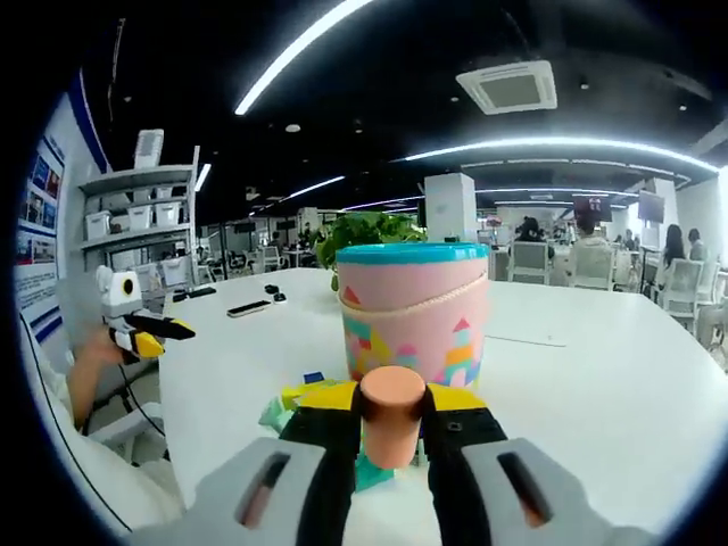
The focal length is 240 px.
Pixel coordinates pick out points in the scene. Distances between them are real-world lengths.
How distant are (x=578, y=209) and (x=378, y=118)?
3.029m

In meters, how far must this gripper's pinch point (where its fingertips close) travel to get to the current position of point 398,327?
0.109

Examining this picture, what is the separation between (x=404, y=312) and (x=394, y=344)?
1.50 inches

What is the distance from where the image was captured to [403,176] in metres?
5.252

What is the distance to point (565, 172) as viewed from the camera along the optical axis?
160.82 inches

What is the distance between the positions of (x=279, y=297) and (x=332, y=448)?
88.9 cm

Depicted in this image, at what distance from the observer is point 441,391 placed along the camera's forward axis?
95mm

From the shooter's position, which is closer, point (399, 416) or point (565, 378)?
point (399, 416)

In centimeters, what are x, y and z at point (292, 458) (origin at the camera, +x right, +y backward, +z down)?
(-2.5, -4.8, 5.0)

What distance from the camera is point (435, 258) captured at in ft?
0.730

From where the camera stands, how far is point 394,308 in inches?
9.25

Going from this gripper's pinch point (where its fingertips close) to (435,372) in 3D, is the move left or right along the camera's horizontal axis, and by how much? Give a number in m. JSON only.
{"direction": "right", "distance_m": 0.046}

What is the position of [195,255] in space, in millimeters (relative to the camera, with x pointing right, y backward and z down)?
(-1685, -1655, -201)

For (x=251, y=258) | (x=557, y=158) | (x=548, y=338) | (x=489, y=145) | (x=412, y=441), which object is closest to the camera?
(x=412, y=441)

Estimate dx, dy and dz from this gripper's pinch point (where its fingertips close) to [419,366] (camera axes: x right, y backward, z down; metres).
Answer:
(0.028, -0.115, 0.040)

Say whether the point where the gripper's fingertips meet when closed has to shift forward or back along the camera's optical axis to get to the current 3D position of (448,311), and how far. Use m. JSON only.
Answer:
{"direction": "forward", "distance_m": 0.105}

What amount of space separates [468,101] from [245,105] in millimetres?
2635

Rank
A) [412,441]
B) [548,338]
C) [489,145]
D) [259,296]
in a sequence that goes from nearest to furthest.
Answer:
[412,441] → [548,338] → [259,296] → [489,145]

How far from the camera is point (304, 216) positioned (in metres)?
5.641

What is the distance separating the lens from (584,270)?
1.688 meters

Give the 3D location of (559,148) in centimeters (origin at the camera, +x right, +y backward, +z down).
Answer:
(340.6, -316.3, -249.9)

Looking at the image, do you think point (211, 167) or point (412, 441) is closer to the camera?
point (412, 441)

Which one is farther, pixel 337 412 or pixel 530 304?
pixel 530 304

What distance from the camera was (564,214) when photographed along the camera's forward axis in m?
4.446

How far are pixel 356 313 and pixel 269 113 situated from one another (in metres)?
3.331

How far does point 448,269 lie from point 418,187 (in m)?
5.574

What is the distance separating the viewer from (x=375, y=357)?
25.6 cm
